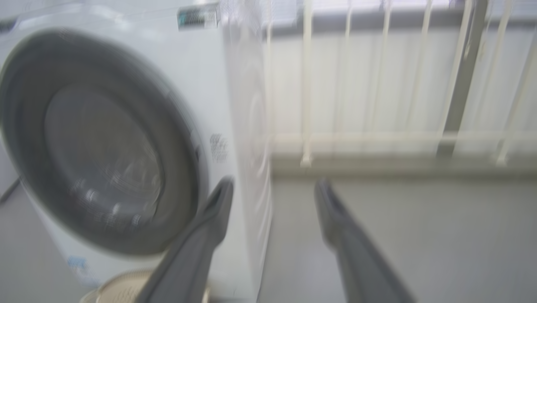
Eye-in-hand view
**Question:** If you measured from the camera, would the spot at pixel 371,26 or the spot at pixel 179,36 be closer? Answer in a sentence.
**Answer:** Of the spot at pixel 371,26 and the spot at pixel 179,36, the camera is closer to the spot at pixel 179,36.

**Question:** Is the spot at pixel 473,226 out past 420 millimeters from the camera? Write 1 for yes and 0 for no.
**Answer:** 1

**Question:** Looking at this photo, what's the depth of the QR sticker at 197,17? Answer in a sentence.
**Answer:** The distance between the lens and the QR sticker at 197,17 is 318 millimeters.

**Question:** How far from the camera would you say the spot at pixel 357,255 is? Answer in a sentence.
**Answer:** The scene depth at the spot at pixel 357,255 is 69 millimeters.

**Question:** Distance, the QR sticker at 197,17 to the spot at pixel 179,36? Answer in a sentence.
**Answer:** The 3D distance between the QR sticker at 197,17 and the spot at pixel 179,36 comes to 43 millimeters.

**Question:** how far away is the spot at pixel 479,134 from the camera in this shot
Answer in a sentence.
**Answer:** The spot at pixel 479,134 is at a depth of 1145 millimeters.

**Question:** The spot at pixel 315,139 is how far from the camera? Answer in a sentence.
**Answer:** The spot at pixel 315,139 lies at roughly 1302 millimeters from the camera.

